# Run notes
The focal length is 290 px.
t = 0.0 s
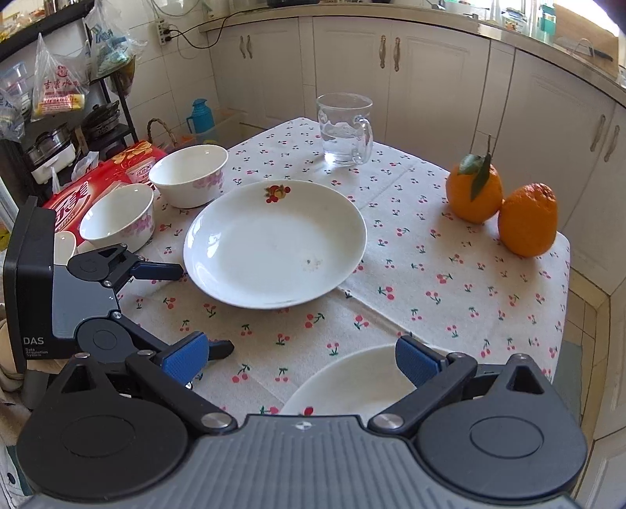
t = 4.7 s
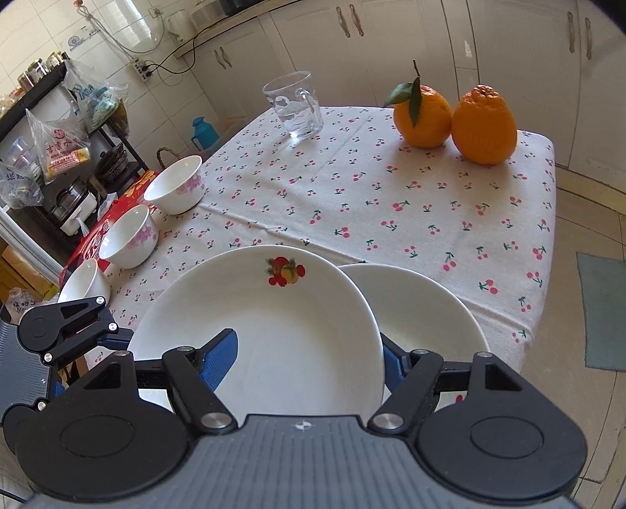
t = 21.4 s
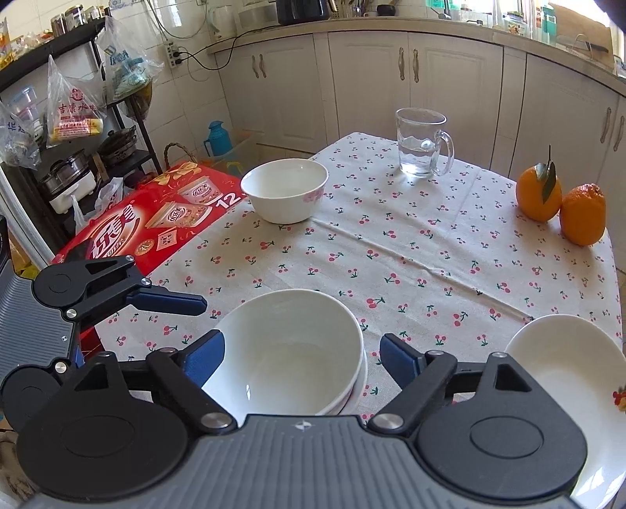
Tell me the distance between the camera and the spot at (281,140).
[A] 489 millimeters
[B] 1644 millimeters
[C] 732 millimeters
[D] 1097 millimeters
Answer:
B
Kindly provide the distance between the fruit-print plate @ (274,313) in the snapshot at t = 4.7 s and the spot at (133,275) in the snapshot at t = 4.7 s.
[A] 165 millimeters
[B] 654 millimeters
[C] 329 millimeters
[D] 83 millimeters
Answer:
C
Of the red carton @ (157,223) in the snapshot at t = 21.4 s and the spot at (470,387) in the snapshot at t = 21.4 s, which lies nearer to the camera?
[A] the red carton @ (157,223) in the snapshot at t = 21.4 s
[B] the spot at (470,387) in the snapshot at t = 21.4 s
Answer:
B
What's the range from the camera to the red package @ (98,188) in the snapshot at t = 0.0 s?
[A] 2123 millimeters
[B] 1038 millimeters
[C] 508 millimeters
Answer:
C
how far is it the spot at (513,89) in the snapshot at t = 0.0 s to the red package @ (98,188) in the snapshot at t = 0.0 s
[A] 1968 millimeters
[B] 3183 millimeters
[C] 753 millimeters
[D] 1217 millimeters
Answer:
D
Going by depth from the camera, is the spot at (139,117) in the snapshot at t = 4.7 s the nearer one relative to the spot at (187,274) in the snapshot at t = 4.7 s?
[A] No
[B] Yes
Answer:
A
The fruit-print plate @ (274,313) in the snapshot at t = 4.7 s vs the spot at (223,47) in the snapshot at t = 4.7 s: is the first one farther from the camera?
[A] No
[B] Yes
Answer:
A
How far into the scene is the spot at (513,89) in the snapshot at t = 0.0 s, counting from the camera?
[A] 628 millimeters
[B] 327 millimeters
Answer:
A
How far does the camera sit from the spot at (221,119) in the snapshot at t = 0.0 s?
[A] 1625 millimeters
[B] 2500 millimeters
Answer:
A
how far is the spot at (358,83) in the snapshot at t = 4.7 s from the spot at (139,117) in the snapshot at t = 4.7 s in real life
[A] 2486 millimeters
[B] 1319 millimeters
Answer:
B
